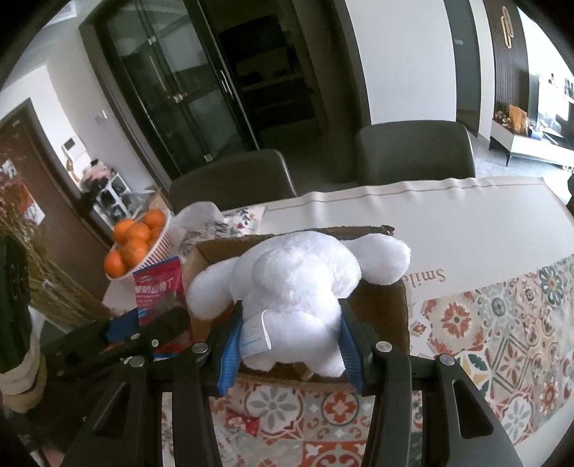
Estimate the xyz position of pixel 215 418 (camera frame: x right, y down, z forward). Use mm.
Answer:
(-113, 259, 248)

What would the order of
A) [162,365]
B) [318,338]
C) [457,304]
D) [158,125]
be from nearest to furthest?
1. [162,365]
2. [318,338]
3. [457,304]
4. [158,125]

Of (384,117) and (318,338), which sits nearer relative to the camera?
(318,338)

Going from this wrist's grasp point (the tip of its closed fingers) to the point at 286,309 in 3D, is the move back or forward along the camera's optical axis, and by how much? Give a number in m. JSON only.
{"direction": "back", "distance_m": 0.032}

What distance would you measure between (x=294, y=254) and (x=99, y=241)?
2197mm

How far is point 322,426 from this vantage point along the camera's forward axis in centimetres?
21.6

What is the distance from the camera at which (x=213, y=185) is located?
1.806 ft

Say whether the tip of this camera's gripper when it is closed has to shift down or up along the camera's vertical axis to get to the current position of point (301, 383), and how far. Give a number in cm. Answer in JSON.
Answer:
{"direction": "down", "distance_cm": 6.3}

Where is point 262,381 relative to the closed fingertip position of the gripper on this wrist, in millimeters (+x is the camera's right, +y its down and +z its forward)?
(-23, 69, 22)

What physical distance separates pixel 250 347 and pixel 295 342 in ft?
0.07

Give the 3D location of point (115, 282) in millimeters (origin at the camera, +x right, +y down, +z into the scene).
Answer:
(-551, 111, 532)

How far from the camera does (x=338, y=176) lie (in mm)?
1628

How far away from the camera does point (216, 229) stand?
0.42 metres

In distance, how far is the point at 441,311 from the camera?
26.5 cm

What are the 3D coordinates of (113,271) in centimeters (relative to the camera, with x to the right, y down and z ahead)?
(-42.5, 5.8, 40.6)

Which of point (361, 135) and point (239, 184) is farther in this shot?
point (239, 184)

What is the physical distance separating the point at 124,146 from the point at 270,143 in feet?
5.71

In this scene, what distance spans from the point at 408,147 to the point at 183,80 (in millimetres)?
1352

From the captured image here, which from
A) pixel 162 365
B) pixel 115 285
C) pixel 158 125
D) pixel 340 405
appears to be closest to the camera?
pixel 162 365

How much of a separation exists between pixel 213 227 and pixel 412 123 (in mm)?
553

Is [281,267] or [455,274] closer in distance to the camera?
[281,267]

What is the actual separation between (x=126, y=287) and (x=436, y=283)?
0.73 meters

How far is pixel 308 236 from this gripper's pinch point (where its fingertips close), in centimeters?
4.5

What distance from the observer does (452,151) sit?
0.44m

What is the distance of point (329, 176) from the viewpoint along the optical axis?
172.2cm

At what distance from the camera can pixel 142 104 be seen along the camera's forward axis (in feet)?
3.41

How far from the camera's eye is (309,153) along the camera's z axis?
2090 millimetres
